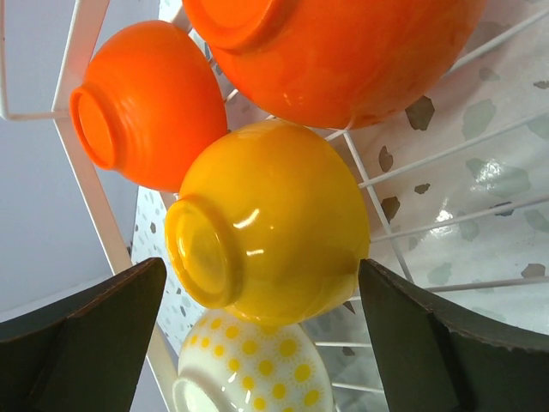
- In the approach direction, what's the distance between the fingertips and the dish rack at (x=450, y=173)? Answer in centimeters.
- roughly 4.1 cm
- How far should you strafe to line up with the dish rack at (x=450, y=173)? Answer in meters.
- 0.093 m to the right
